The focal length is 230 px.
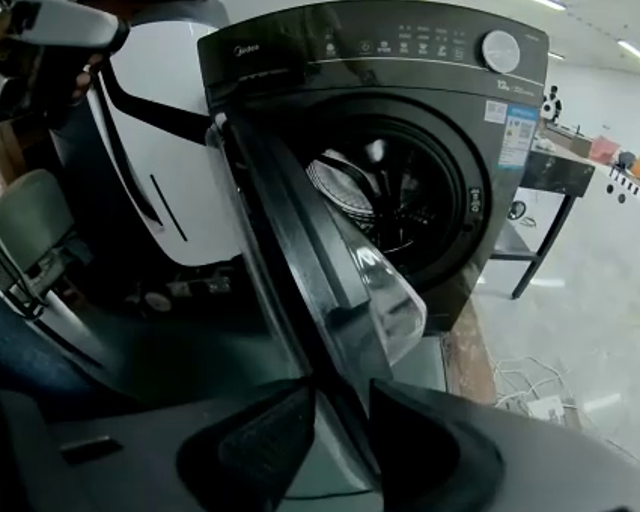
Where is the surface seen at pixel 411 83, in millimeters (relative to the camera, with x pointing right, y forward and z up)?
(127, 274, 256)

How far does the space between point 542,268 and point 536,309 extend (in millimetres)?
432

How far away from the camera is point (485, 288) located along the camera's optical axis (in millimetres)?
1142

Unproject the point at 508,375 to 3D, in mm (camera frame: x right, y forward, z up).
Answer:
(851, 748, -544)

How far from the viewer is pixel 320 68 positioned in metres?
0.29

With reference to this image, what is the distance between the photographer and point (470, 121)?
28.3 cm

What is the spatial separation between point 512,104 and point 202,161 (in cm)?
72.2

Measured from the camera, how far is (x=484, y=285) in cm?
115.8

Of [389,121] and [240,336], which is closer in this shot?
[389,121]

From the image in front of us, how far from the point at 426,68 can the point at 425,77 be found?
0.01 m

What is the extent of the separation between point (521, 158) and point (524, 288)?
1.12 meters

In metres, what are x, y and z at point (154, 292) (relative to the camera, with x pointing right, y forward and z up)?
(-0.728, 0.887, -0.150)

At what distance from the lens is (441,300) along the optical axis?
0.57 metres

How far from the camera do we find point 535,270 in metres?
0.89

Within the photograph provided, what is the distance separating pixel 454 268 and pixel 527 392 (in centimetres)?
84.6

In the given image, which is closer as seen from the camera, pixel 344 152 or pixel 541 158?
pixel 344 152

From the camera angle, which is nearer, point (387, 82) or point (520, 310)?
point (387, 82)

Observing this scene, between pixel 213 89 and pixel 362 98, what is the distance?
26.4 cm

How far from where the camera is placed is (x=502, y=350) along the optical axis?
33.32 inches

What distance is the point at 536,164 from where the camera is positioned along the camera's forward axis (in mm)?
582

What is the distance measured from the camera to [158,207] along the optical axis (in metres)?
0.63

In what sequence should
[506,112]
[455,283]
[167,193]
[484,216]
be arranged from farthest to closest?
[167,193] > [455,283] > [484,216] > [506,112]

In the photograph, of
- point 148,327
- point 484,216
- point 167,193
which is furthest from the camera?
point 148,327
